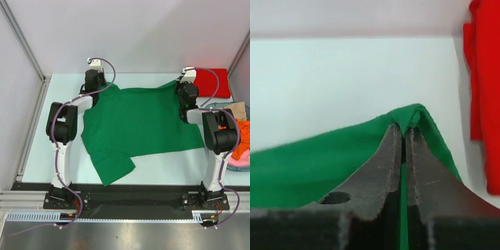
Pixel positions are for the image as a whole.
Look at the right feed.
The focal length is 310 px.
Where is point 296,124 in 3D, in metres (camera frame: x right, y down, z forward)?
(-0.083, 0.000, 0.346)

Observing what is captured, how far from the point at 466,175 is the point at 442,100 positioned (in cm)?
9.4

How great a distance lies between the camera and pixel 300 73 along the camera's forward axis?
373 millimetres

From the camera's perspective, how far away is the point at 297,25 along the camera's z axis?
33.7cm

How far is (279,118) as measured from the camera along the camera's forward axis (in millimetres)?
352

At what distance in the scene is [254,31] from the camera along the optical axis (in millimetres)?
345

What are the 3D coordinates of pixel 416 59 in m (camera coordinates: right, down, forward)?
(0.047, -0.073, 0.356)

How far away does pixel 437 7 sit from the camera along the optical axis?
316mm

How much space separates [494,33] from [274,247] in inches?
13.15

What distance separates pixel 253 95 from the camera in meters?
0.37

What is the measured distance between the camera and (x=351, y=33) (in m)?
0.34

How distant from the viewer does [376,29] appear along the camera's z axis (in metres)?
0.34

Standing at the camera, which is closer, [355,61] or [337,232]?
[337,232]

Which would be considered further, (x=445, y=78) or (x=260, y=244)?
(x=445, y=78)

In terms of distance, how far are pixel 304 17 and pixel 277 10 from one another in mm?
26

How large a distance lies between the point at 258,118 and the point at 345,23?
13.9cm

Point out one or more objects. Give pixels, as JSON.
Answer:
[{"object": "green cloth", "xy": [264, 169]}]

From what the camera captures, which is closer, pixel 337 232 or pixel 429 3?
pixel 337 232
